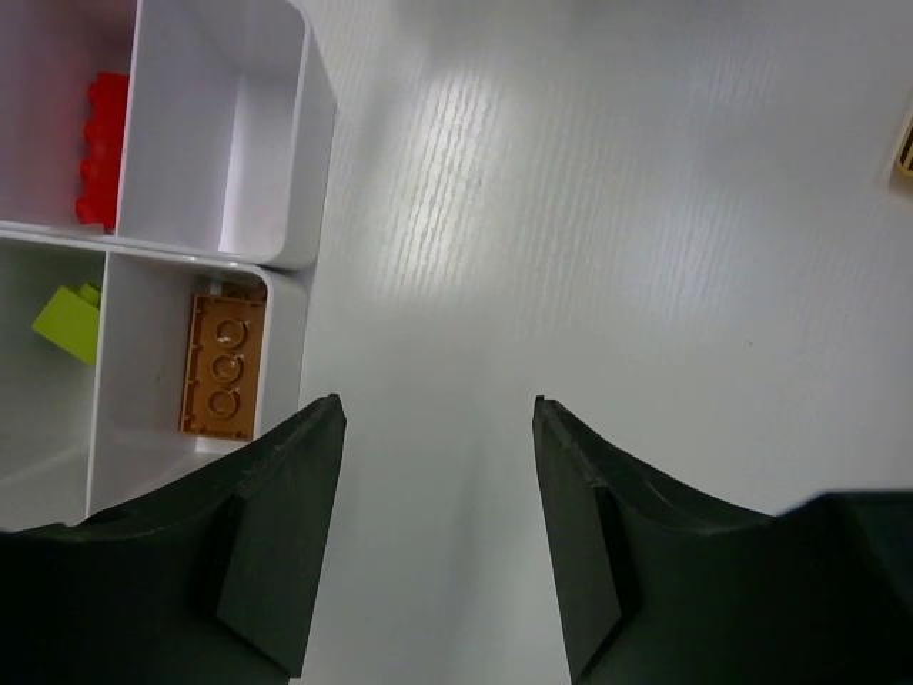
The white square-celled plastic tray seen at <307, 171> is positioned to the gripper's left.
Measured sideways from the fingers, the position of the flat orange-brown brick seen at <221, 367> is 0.101 m left.
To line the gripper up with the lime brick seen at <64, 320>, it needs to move 0.138 m left.
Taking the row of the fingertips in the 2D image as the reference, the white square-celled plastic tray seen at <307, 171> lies above it.
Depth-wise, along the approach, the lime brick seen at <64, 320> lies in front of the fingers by 0.056 m.
